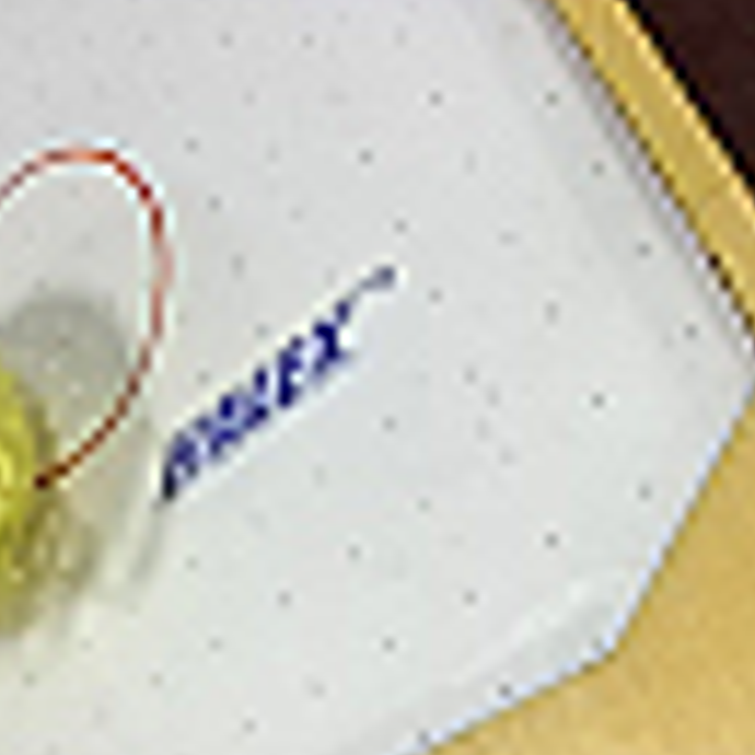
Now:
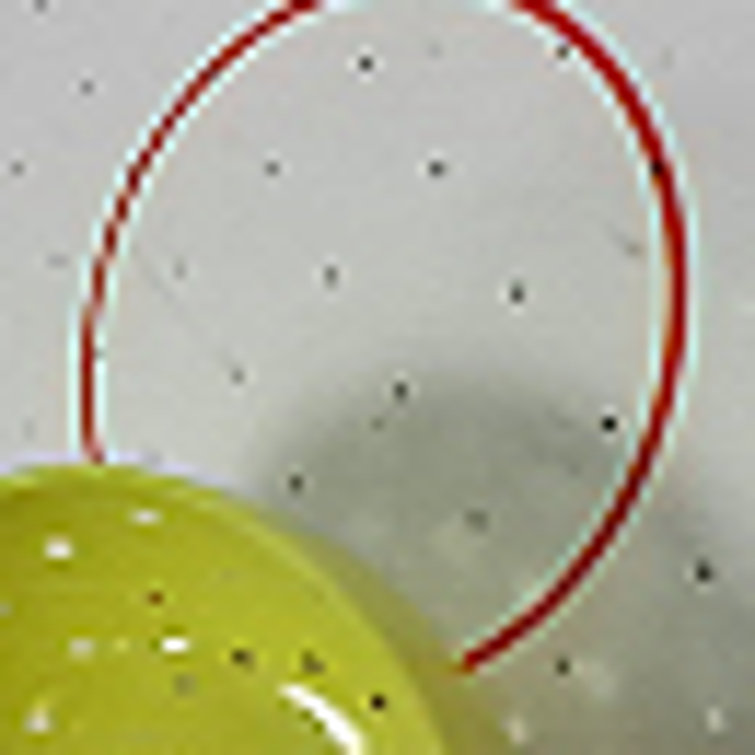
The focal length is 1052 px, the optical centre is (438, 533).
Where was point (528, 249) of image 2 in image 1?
[112, 283]
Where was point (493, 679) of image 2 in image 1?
[70, 476]
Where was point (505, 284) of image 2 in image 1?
[102, 297]
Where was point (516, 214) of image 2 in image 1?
[111, 267]
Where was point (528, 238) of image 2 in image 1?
[113, 278]
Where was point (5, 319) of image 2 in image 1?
out of view
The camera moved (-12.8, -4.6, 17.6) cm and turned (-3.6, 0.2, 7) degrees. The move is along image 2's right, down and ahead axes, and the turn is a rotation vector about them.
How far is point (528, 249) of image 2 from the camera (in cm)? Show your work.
In image 1: (112, 283)
Lens distortion: small
Without the rotation = (112, 283) rotated by (3.6, -0.2, -7) degrees = (70, 255)
Parallax in x = 70 - 528 = -458 px
Pixels from centre = 70 - 438 = -368 px
Depth = (focal length * move right - pixels from centre * move ahead) / parallax = (1052 * (-12.8) - (-368) * 17.6) / (-458) = (-13465.6 - (-6476.8)) / (-458) = -6988.8 / (-458) = 15.3 cm
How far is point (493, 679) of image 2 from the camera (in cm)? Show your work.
In image 1: (70, 476)
Lens distortion: small
Without the rotation = (70, 476) rotated by (3.6, -0.2, -7) degrees = (56, 455)
Parallax in x = 56 - 493 = -437 px
Pixels from centre = 56 - 438 = -382 px
Depth = (focal length * move right - pixels from centre * move ahead) / parallax = (1052 * (-12.8) - (-382) * 17.6) / (-437) = (-13465.6 - (-6723.2)) / (-437) = -6742.4 / (-437) = 15.4 cm
